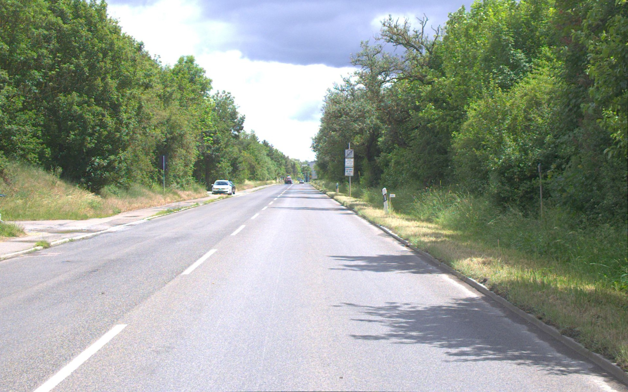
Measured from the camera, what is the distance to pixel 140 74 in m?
54.0

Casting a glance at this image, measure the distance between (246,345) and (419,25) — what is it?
4537cm

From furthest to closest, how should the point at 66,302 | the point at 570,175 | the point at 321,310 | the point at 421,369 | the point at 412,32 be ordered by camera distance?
1. the point at 412,32
2. the point at 570,175
3. the point at 66,302
4. the point at 321,310
5. the point at 421,369

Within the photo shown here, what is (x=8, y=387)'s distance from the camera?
8205 millimetres

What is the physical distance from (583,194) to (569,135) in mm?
4614

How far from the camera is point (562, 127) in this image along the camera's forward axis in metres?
28.5

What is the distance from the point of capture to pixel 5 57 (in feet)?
167

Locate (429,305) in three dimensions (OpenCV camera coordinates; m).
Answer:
(1.42, 1.37, 13.58)

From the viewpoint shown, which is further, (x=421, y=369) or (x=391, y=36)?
(x=391, y=36)

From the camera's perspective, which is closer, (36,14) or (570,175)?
(570,175)

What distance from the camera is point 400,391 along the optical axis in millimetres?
8152

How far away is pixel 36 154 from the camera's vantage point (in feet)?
165

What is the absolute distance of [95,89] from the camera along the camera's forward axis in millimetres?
52971

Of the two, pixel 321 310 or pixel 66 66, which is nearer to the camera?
pixel 321 310

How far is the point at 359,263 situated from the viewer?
65.9 feet

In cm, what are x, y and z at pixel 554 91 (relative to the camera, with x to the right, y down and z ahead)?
(700, -287, 3234)

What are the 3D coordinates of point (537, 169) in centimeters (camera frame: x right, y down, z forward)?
(624, -62, 3094)

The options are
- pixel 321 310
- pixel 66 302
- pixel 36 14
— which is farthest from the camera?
pixel 36 14

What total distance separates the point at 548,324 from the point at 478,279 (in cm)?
499

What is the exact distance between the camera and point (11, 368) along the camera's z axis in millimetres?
9070

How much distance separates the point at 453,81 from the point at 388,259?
29151 mm

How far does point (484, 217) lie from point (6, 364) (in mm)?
23185

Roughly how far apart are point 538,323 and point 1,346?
5473 millimetres
